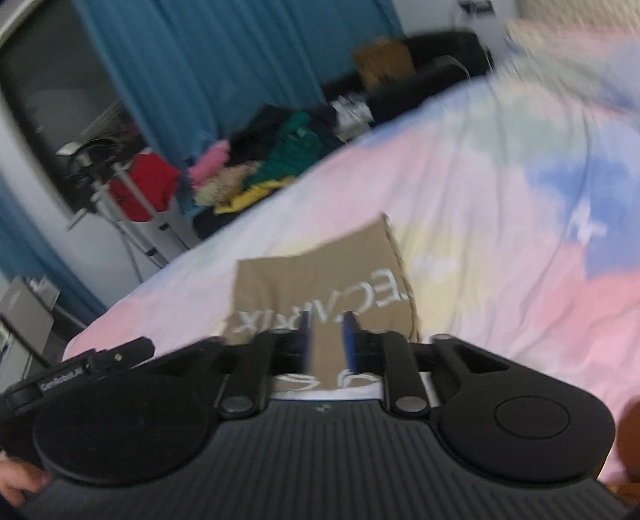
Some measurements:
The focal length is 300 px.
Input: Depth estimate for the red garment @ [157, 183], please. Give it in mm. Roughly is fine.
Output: 1178mm
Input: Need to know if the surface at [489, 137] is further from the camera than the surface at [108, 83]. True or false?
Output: false
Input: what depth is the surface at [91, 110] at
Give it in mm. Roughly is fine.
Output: 1227mm
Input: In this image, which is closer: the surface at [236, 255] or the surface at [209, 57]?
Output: the surface at [236, 255]
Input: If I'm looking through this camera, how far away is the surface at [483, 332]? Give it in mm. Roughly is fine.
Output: 246mm
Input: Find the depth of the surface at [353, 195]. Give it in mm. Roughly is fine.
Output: 506mm
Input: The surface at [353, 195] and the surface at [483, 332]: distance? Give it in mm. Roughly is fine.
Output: 329mm
